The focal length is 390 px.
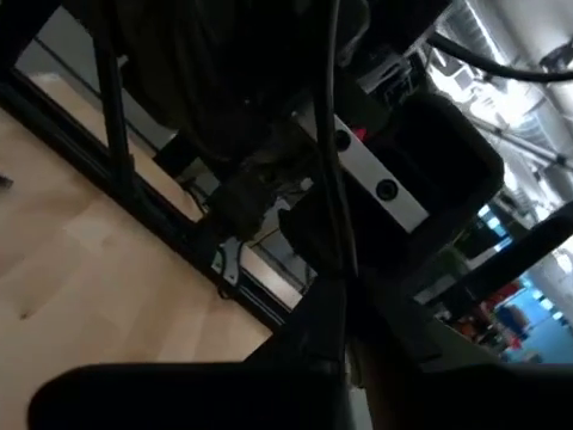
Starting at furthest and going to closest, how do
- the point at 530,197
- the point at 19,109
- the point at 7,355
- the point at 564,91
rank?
the point at 530,197 → the point at 564,91 → the point at 19,109 → the point at 7,355

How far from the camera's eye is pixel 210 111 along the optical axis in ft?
0.345

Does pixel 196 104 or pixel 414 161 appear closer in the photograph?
pixel 196 104

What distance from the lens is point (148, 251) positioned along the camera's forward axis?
552 mm

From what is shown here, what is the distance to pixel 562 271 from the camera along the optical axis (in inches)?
180.89

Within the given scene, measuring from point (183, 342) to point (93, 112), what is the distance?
1.363 ft

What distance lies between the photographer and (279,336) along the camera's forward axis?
0.217ft

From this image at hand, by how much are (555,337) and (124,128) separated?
5558 millimetres

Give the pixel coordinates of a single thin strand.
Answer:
(331, 179)

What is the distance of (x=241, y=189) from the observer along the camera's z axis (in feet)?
1.880

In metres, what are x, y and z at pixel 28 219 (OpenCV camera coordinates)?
(-0.278, 0.005, 0.435)

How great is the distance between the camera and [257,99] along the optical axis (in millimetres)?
110

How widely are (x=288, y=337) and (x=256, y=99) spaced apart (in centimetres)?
6.9

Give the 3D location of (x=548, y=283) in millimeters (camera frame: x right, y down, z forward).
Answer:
(3308, 867, 4638)

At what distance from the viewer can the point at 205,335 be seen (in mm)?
530

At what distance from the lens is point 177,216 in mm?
630

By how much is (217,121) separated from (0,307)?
0.350m

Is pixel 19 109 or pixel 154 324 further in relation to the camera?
pixel 19 109
